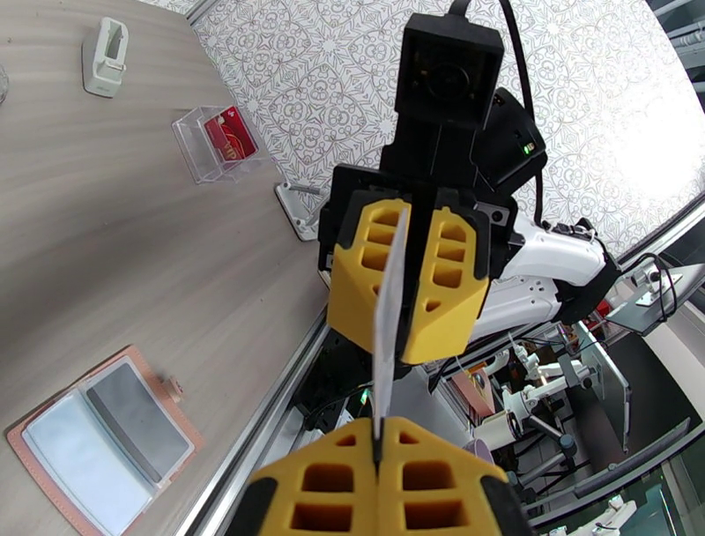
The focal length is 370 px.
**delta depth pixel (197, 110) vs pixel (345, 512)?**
Approximately 46.7 centimeters.

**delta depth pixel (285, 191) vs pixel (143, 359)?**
Approximately 41.6 centimeters.

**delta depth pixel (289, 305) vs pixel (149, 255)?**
Approximately 19.6 centimeters.

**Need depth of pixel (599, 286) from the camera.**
It's about 38.9 centimeters away.

